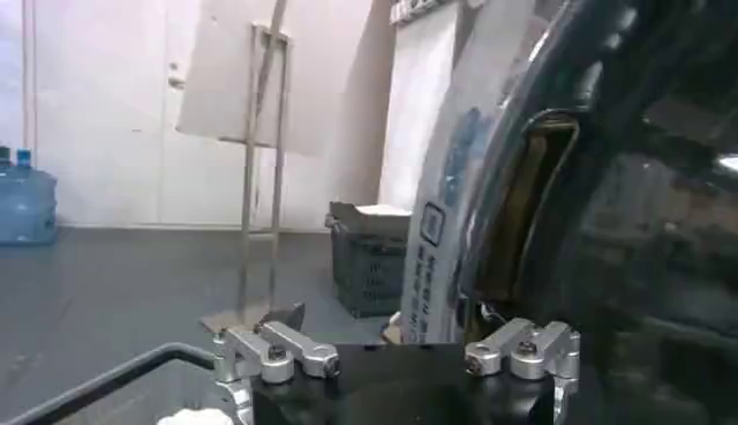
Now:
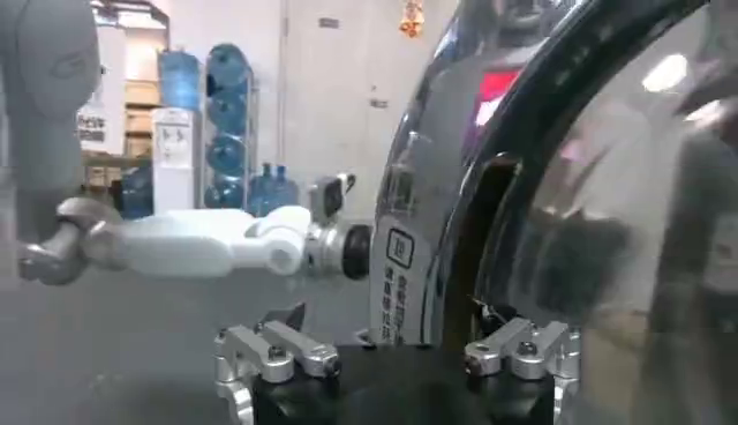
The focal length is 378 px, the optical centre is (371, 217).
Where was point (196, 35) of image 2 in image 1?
out of view
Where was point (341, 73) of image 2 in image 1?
[127, 41]
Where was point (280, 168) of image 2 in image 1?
[23, 153]
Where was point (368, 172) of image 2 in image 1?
[167, 166]
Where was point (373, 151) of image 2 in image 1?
[173, 141]
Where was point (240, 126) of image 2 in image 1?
out of view
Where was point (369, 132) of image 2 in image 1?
[168, 118]
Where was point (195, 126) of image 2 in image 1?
out of view
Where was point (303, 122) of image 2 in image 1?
[70, 97]
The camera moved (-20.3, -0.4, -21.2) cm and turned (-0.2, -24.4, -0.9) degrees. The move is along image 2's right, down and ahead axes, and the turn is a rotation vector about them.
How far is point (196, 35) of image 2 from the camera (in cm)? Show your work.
Same point in image 1: out of view, so can't triangulate
Depth by eye ≈ 304.5 cm
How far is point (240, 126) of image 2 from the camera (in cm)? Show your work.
Same point in image 1: out of view, so can't triangulate
Depth by eye ≈ 297.2 cm
